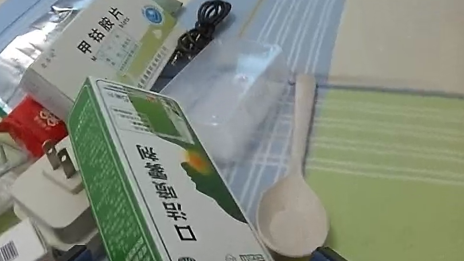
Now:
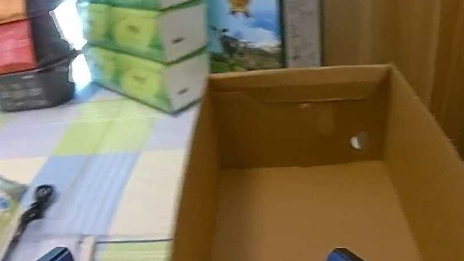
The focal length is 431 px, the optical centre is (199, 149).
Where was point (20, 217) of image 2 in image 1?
[179, 39]
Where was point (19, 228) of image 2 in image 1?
[177, 53]
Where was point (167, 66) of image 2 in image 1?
out of view
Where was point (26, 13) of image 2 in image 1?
out of view
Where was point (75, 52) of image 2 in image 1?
out of view
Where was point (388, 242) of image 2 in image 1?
out of view
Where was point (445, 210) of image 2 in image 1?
out of view
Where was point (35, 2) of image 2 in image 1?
out of view
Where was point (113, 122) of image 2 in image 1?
out of view
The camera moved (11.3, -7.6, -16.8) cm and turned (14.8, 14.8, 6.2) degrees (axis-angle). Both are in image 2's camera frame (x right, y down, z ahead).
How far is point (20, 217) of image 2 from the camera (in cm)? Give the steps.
Same point in image 1: (179, 39)
Lens distortion: too large to triangulate
Depth by eye: about 48.5 cm
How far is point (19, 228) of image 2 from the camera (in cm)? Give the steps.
Same point in image 1: (177, 53)
Lens distortion: too large to triangulate
Depth by eye: about 47.5 cm
